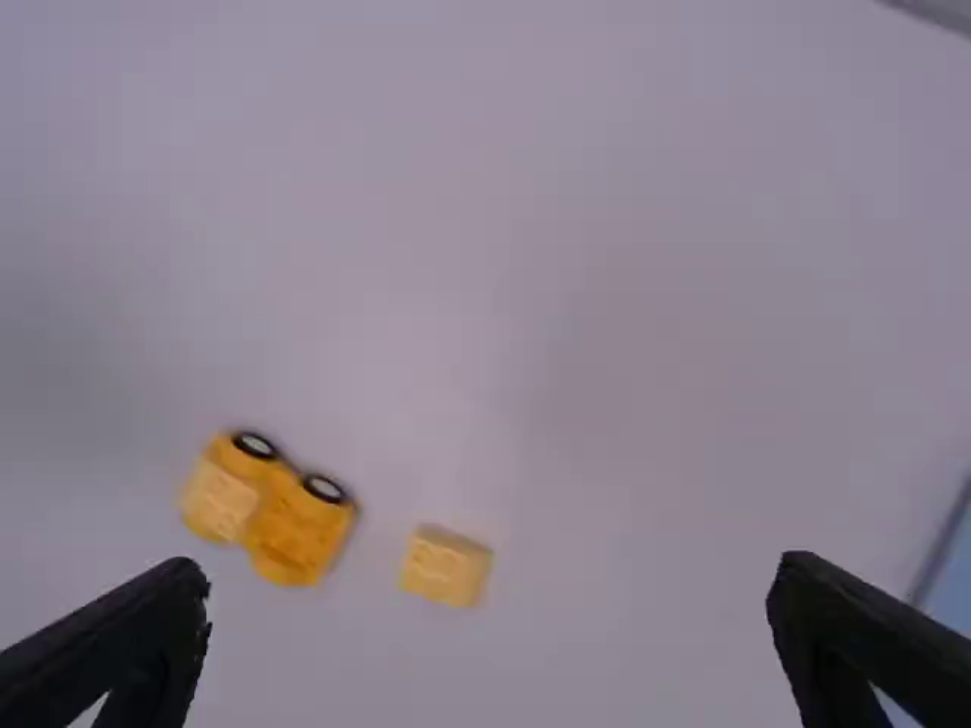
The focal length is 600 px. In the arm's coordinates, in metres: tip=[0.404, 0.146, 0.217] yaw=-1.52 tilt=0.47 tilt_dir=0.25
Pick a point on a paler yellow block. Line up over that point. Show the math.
Paler yellow block: pixel (446, 567)
Spot straight below the gripper: (534, 432)
Gap right in the image: about -0.049 m
Gap up in the image: about -0.076 m
Image right, in the arm's axes = (cos(yaw), sin(yaw)) = (cos(-1.52), sin(-1.52)) = (0.051, -0.999)
Image up, in the arm's axes = (-sin(yaw), cos(yaw)) = (0.999, 0.051)
Move = gap right * image right + gap up * image up = -0.049 * (0.051, -0.999) + (-0.076) * (0.999, 0.051) = (-0.078, 0.045) m
Goal = tip + move = (0.404, 0.146) + (-0.078, 0.045) = (0.326, 0.191) m
Length of the move = sqrt((-0.078)^2 + 0.045^2) = 0.090 m
Already lined up (within 0.02 m)? 0.090 >= 0.02, so no
